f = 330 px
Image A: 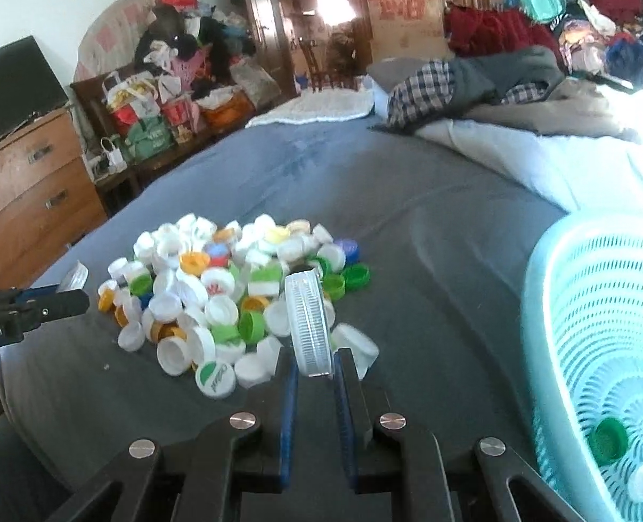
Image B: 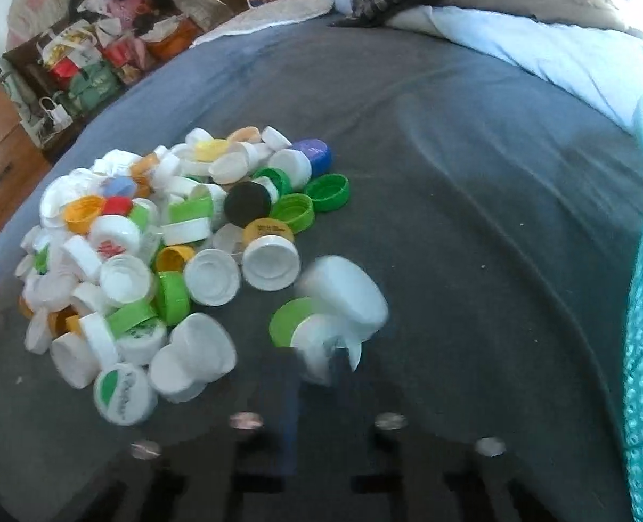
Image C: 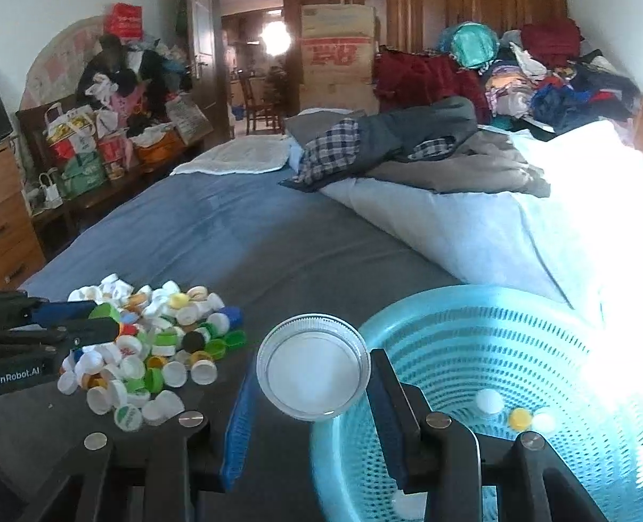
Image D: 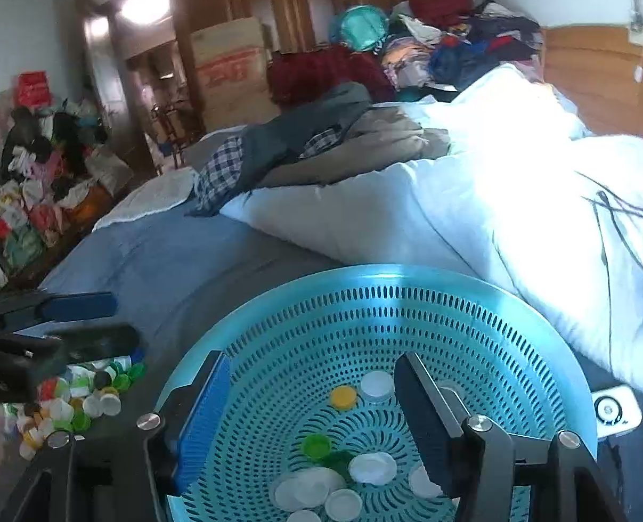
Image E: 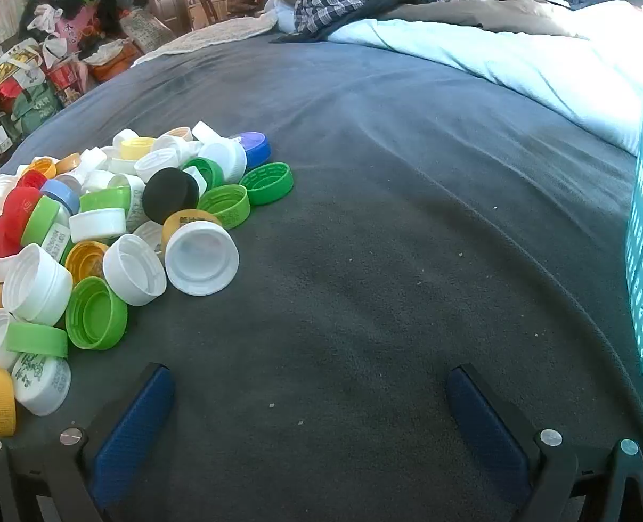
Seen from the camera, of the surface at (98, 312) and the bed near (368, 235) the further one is the bed near (368, 235).
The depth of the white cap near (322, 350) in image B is 13 centimeters.
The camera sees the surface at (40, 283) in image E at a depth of 10 centimeters.
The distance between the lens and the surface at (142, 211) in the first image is 57 centimeters.
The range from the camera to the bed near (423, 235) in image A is 39 centimeters.
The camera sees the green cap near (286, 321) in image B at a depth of 14 centimeters.
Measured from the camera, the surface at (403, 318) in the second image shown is 15 centimeters away.
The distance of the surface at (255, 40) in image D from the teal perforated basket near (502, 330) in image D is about 185 centimeters.
